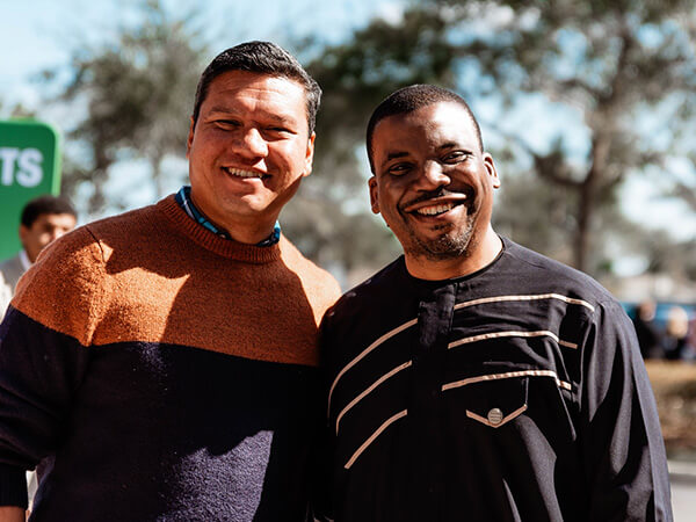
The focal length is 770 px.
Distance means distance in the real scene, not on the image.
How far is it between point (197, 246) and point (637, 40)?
1027cm

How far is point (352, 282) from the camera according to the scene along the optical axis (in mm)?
42469

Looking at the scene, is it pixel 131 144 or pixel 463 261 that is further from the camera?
pixel 131 144

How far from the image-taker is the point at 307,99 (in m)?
2.70

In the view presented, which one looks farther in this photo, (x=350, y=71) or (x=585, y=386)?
(x=350, y=71)

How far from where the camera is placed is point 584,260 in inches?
463

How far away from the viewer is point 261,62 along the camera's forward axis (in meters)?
2.56

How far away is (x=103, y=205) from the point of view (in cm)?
1712

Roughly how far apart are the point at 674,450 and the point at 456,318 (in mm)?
8539

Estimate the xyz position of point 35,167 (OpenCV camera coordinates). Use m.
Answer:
(-2.37, -0.71, 5.87)

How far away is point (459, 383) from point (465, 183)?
0.62 m

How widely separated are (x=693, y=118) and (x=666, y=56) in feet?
4.14

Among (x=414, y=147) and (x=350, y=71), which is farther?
(x=350, y=71)

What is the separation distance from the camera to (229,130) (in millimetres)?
2566

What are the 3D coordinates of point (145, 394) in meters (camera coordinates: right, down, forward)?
(-0.60, 0.40, 2.29)

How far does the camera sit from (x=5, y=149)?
230 inches

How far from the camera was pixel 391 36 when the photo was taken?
12117 mm

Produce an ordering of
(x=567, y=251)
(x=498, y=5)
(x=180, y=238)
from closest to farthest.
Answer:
(x=180, y=238) → (x=498, y=5) → (x=567, y=251)

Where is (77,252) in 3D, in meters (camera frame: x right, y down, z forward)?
(-0.82, -0.03, 2.34)

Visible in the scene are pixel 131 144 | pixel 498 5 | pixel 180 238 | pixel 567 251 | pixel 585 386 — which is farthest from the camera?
pixel 567 251

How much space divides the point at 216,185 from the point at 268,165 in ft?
0.61

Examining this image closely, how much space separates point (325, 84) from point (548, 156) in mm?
3811

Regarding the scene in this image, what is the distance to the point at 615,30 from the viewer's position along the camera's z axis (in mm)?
11266
